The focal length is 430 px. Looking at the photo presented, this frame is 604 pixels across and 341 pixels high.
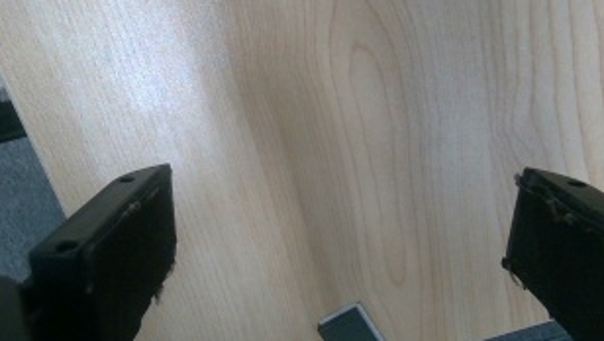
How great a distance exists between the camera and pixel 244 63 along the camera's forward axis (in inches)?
6.10

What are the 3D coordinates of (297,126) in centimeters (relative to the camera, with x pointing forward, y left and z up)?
(16.3, 0.2, 1.7)

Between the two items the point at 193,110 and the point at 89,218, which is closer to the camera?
the point at 89,218

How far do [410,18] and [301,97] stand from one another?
4.9cm

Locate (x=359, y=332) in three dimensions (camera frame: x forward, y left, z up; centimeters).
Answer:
(19.2, -2.6, -7.3)

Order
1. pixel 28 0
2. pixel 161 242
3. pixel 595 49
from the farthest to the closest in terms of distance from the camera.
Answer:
pixel 595 49
pixel 28 0
pixel 161 242

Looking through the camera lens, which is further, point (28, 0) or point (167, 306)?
point (167, 306)

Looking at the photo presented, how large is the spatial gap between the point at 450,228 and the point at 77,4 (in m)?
0.17

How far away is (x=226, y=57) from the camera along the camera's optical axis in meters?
0.15

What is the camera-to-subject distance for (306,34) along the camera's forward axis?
0.15 meters

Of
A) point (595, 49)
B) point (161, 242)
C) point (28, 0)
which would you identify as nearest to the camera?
point (161, 242)

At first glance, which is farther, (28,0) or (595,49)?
(595,49)

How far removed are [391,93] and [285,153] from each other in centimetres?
4.7

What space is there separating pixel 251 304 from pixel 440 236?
0.09 metres

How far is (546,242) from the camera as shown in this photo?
0.09 m

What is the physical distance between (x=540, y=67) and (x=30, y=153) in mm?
875

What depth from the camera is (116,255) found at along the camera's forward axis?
73 mm

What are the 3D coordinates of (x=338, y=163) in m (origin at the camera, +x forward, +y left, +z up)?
(0.169, -0.014, 0.003)

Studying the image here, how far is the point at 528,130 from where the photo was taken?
17.2cm

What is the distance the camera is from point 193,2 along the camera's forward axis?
0.15 m

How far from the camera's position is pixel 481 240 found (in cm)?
18.5

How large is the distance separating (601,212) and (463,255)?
11.8cm

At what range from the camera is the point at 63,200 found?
0.16m
